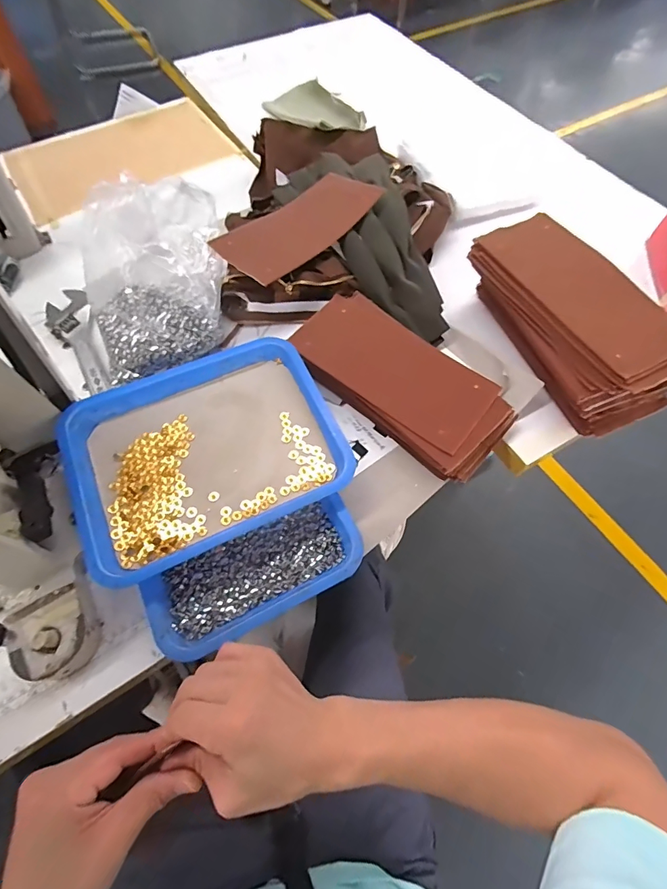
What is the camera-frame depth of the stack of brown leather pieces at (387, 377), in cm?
53.7
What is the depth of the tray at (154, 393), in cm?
48.7
